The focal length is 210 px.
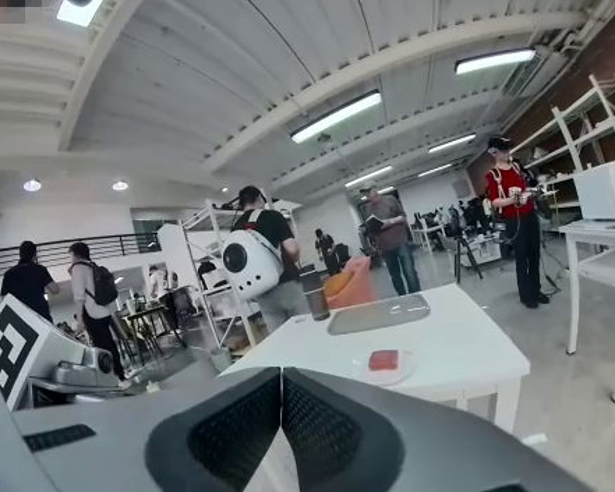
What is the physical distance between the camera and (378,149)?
4.656m

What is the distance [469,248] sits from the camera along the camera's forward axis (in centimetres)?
261.7

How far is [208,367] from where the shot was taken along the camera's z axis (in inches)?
78.44

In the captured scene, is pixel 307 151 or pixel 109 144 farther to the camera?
pixel 307 151

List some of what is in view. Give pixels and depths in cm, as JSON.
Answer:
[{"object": "plate", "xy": [367, 371], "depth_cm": 42.5}]

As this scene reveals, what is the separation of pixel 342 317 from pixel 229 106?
2.514m

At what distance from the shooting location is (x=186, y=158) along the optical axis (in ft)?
8.781

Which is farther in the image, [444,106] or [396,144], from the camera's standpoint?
[396,144]

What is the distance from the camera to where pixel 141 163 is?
2.119 m

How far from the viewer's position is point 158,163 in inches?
91.56

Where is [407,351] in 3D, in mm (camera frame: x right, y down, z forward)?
(250, 252, 456)

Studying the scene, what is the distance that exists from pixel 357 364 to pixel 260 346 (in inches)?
18.26

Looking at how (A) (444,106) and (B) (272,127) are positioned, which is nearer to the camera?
(B) (272,127)

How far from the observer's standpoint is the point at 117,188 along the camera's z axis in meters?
5.361

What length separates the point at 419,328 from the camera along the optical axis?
55.8cm

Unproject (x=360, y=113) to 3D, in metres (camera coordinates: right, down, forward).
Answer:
(0.879, -2.126, 3.108)

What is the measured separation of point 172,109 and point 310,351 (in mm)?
2570

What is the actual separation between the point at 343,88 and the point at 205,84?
1.468 m
